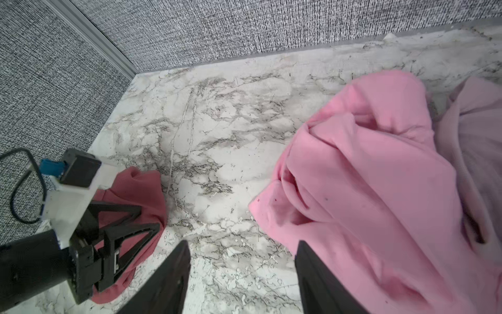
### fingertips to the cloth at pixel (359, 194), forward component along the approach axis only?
Estimated 5.8 centimetres.

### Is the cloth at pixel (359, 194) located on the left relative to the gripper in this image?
no

